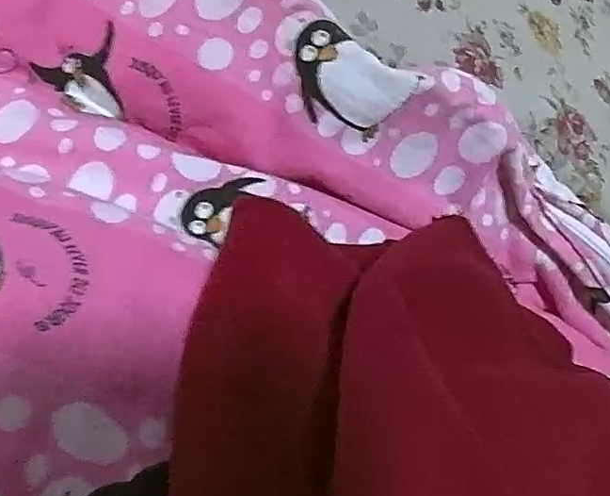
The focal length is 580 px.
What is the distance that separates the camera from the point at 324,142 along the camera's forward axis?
0.24 metres

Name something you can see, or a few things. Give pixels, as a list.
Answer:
- ridge (392, 438)

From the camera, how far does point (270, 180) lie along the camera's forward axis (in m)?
0.24

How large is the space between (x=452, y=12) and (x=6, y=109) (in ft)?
0.69

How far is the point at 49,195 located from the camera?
189mm

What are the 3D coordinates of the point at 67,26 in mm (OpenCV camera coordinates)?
(-98, -103, 227)

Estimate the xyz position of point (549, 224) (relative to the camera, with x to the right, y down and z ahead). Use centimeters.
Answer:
(12.2, -1.7, 27.5)

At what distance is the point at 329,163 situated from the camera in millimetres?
248

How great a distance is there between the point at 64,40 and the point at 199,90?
6.5 cm

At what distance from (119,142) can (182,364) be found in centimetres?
11.3

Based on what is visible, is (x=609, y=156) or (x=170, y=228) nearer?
(x=170, y=228)

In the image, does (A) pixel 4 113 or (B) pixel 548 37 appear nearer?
(A) pixel 4 113

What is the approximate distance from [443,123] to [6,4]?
0.642 ft

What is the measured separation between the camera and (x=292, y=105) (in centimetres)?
23.7

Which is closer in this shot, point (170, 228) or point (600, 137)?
point (170, 228)

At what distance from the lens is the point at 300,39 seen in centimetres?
22.8

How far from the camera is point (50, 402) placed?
12.5cm

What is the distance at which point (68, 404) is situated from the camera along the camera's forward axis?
128mm
